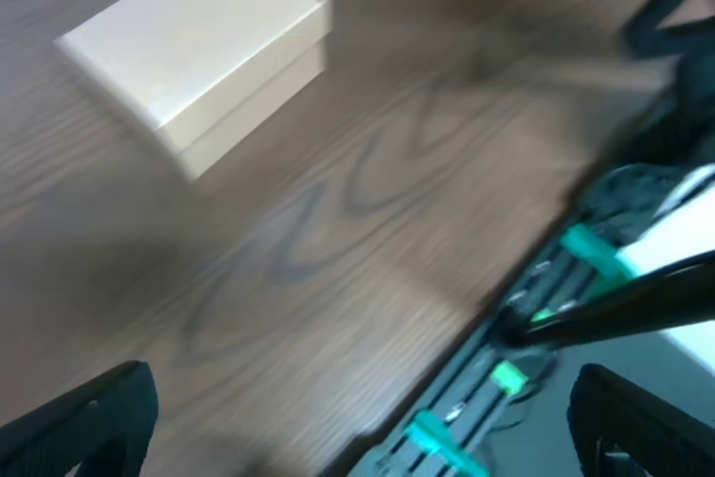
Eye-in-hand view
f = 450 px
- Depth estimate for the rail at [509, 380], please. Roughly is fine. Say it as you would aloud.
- three hundred ninety-two millimetres
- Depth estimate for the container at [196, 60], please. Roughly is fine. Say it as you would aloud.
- three hundred eighty-two millimetres
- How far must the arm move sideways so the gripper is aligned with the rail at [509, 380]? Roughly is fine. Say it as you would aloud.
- one hundred thirty-one millimetres right
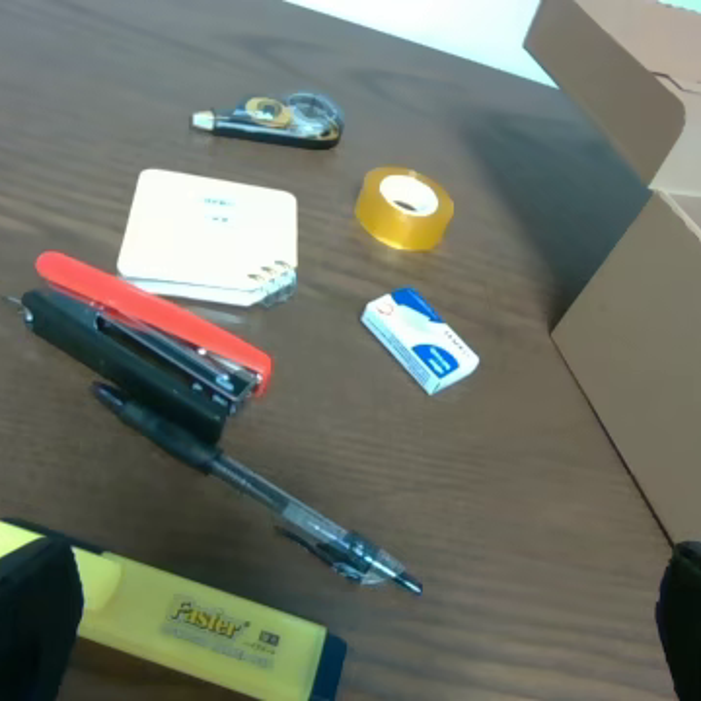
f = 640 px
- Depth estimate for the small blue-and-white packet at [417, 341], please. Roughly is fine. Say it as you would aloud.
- two hundred ninety-seven millimetres
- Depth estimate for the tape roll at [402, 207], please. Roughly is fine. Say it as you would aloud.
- three hundred sixty-two millimetres
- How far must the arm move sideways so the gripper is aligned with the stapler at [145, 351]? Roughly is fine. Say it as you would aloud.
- eighty-four millimetres left
